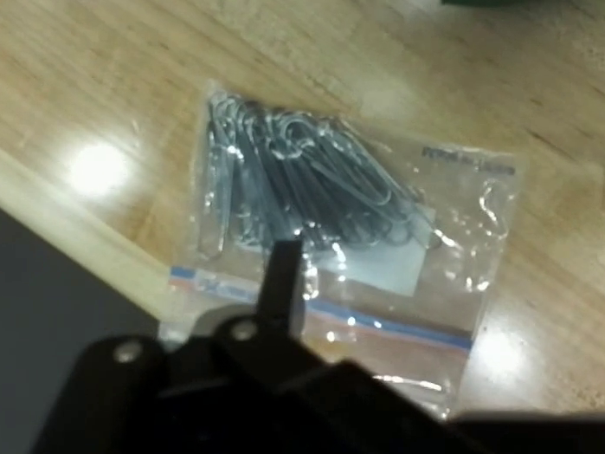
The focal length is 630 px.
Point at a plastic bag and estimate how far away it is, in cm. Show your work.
Pixel: (394, 203)
Edge pixels: (189, 219), (488, 288)
Size in pixels = √((488 − 189)² + (288 − 219)²) = 307 px
Physical size ≈ 10.4 cm
Distance = focal length × physical size ÷ size in pixels = 630 × 10.4 ÷ 307 = 21.3 cm
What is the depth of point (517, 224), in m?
0.201
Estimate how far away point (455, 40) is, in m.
0.191
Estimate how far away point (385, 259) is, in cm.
20.9
